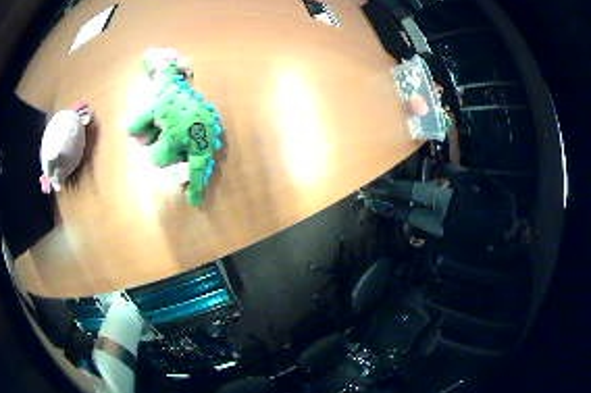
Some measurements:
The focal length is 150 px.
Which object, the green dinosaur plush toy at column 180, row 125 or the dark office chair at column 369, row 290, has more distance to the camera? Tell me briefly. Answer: It's the dark office chair.
